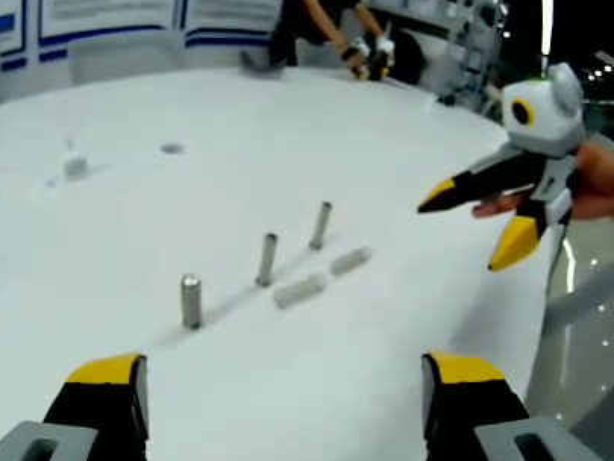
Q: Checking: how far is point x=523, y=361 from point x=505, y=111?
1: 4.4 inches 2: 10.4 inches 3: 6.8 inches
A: 2: 10.4 inches
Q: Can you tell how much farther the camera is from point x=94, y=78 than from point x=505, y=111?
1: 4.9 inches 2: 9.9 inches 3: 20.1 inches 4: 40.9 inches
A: 3: 20.1 inches
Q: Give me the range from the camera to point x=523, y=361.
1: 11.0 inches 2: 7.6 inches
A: 1: 11.0 inches
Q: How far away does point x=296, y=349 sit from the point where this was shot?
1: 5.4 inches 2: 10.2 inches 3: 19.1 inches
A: 2: 10.2 inches
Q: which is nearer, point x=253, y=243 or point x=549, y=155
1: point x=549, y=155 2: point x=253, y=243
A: 1: point x=549, y=155
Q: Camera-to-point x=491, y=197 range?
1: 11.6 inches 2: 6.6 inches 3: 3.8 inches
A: 1: 11.6 inches
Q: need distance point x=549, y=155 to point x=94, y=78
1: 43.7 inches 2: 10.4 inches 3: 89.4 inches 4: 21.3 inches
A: 1: 43.7 inches
